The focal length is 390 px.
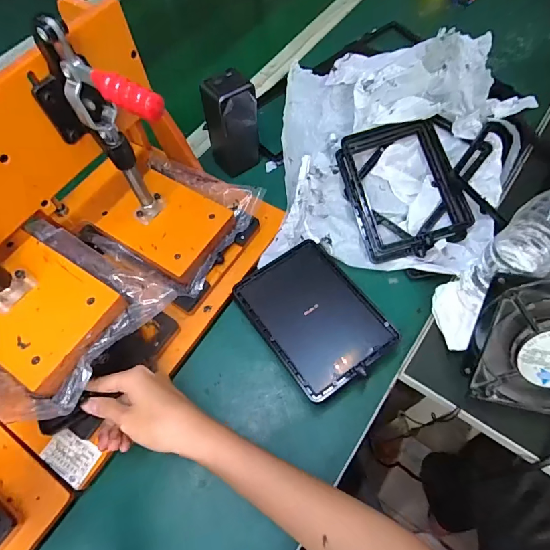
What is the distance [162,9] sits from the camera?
2.927 feet

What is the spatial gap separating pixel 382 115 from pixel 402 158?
62 millimetres

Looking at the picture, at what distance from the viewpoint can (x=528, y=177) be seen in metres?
0.557

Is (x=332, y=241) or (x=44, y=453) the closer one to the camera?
(x=44, y=453)

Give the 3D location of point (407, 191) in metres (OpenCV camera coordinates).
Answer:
(0.173, -0.108, 0.508)

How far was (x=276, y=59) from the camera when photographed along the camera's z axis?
70.0 centimetres

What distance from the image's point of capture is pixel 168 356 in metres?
0.426

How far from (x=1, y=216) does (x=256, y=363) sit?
28.7 centimetres

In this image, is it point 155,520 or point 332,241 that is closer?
point 155,520

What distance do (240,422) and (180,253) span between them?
19.5 centimetres

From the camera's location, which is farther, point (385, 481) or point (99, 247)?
point (385, 481)

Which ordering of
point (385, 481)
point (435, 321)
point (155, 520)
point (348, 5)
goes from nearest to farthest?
point (155, 520) → point (435, 321) → point (348, 5) → point (385, 481)

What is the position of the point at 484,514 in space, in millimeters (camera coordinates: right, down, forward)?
(319, 365, 594)

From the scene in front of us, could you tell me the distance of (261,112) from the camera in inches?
25.46

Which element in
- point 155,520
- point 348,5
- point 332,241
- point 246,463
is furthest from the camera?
point 348,5

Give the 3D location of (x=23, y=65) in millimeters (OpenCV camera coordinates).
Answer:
(-196, -163, 305)

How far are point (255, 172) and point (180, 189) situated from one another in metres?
0.155

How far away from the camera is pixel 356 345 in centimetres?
42.0

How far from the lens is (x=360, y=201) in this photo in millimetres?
499

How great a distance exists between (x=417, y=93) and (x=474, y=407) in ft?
1.265

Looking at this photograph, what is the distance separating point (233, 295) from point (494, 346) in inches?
11.19

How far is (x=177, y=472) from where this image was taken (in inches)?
15.23

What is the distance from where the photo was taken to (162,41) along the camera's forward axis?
0.922 metres
